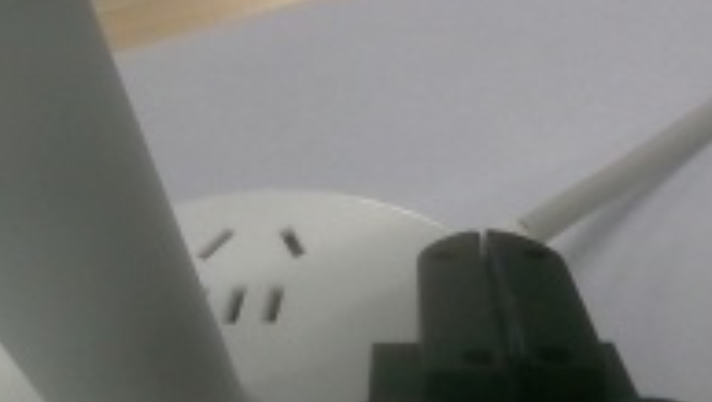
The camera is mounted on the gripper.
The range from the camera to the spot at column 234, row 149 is 21.5 cm.
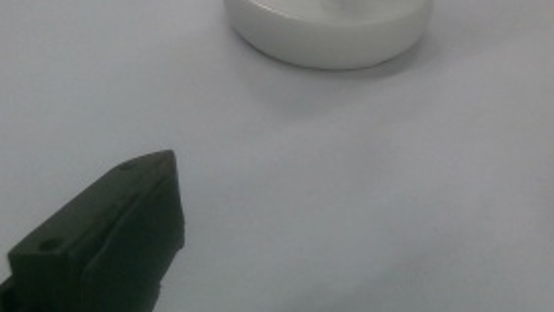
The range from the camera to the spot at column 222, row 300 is 14.3 cm.
